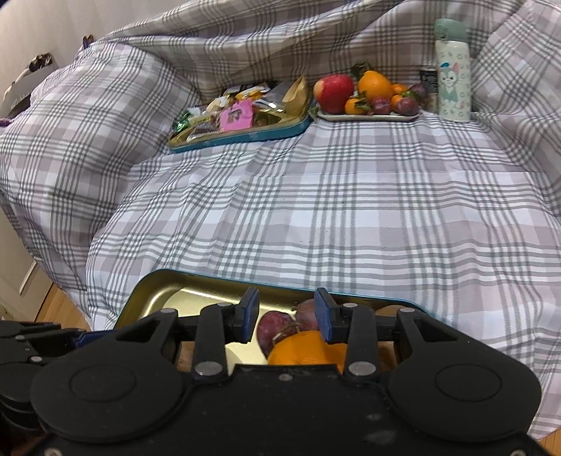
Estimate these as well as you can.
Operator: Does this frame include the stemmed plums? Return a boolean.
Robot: true
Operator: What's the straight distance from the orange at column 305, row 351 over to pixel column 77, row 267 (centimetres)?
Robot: 44.2 cm
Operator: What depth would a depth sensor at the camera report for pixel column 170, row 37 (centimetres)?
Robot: 44.0 cm
